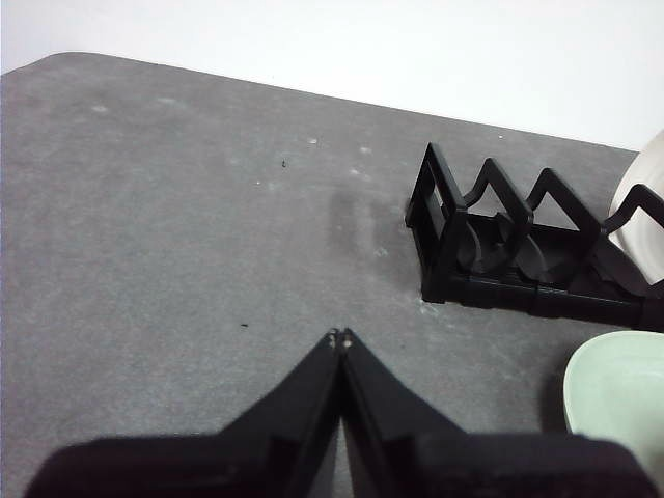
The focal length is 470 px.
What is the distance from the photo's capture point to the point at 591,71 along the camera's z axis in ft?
2.30

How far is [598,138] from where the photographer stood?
0.76 meters

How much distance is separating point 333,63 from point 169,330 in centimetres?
54.1

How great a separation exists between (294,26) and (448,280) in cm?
49.9

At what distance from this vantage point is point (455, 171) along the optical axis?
56.7 cm

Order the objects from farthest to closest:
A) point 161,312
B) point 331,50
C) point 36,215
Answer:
1. point 331,50
2. point 36,215
3. point 161,312

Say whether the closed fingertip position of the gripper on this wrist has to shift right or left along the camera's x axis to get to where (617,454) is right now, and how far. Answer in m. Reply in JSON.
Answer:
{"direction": "right", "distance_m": 0.032}

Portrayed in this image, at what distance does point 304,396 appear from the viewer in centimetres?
9.1

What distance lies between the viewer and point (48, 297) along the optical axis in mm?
280

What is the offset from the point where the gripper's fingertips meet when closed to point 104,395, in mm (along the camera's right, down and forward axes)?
(-116, 45, 101)

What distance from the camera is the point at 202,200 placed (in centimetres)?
40.2

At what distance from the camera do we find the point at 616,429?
0.27 meters

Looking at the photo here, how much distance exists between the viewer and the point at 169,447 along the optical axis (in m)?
0.06

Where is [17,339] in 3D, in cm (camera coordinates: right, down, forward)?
(-17.1, 4.8, 25.1)

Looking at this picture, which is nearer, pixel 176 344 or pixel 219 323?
pixel 176 344

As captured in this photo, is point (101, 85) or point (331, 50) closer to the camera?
point (101, 85)

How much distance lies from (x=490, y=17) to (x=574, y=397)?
580 millimetres

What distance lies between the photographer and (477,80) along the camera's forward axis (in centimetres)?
71.2

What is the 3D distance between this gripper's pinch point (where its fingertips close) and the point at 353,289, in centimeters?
20.7

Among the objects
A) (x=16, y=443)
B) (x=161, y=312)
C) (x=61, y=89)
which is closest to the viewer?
(x=16, y=443)

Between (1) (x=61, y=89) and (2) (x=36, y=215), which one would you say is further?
(1) (x=61, y=89)

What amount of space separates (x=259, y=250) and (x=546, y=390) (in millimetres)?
217

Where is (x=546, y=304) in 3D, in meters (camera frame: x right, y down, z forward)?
(0.152, 0.041, 0.350)

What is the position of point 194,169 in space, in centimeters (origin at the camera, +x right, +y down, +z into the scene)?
(-13.7, -7.6, 44.6)

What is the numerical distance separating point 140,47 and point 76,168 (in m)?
0.36

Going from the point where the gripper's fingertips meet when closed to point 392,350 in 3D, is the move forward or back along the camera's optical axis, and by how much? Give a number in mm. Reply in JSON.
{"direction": "forward", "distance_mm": 164}

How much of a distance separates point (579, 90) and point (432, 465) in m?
0.80
